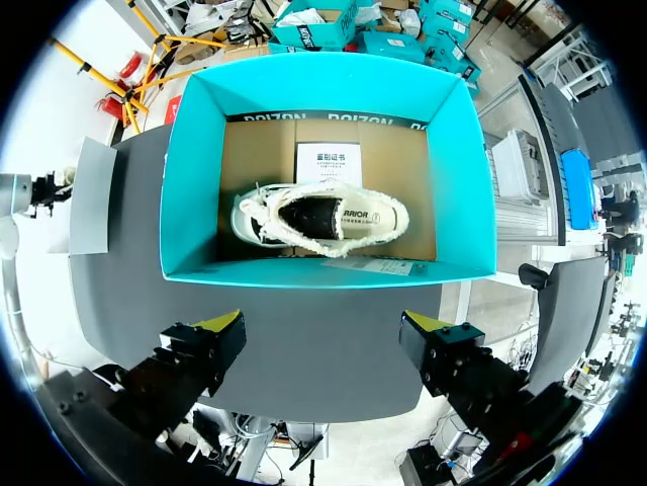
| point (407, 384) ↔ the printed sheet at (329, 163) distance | 18.5 inches. |
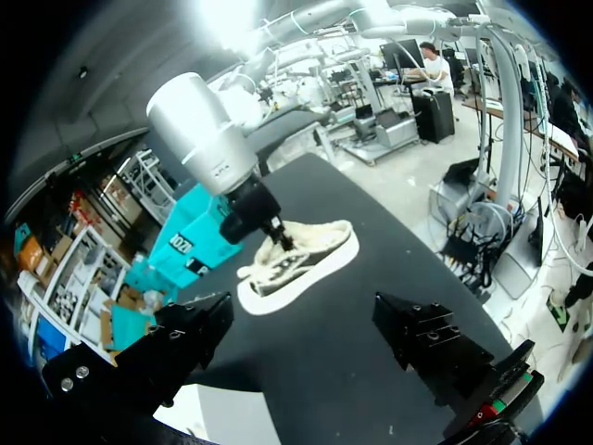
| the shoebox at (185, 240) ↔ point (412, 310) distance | 21.3 inches. |
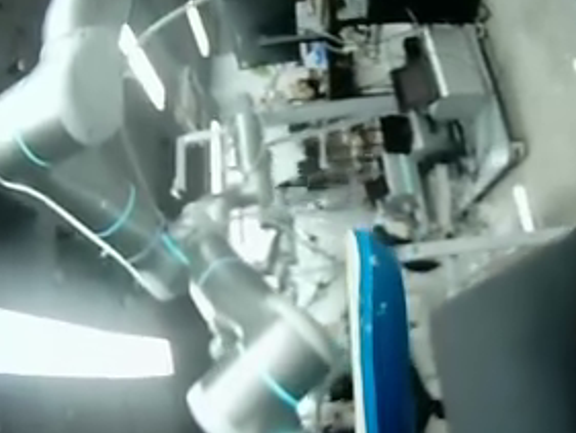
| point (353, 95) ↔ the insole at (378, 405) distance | 85.2 inches. |
